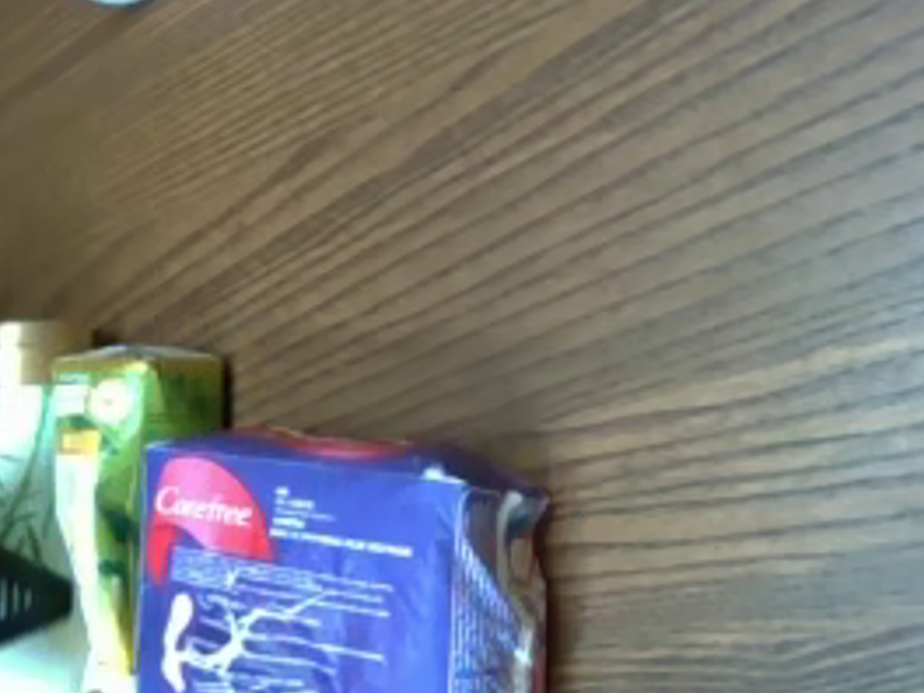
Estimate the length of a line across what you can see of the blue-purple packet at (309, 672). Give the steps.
Physical size ~ 12.7 cm
Endpoints: (143, 666), (545, 682)
Apparent size = sqrt((545 - 143)**2 + (682 - 666)**2) = 402 px
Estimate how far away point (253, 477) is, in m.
0.339
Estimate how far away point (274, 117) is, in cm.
41.8
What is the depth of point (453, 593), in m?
0.301
